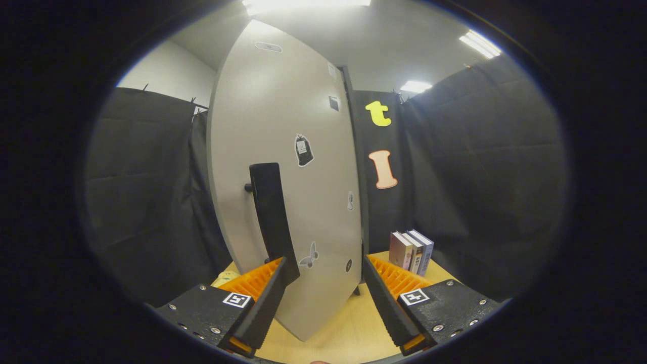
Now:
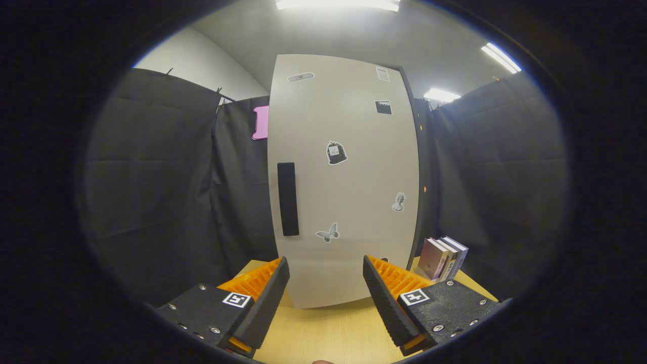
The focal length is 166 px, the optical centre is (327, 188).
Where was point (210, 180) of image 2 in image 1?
[190, 188]
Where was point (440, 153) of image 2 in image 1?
[411, 145]
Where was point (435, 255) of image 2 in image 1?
[402, 249]
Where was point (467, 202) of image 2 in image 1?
[442, 193]
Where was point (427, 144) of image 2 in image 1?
[397, 137]
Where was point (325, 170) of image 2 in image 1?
moved
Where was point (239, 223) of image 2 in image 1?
[219, 226]
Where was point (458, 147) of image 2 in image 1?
[429, 138]
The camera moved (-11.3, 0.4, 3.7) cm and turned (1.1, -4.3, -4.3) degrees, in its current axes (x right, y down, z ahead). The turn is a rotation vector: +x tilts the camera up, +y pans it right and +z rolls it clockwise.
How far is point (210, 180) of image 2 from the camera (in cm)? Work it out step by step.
In image 1: (190, 188)
Lens distortion: too large to triangulate
Depth ≈ 87.8 cm
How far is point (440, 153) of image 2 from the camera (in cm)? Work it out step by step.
In image 1: (411, 145)
Lens distortion: too large to triangulate
Depth ≈ 101.2 cm
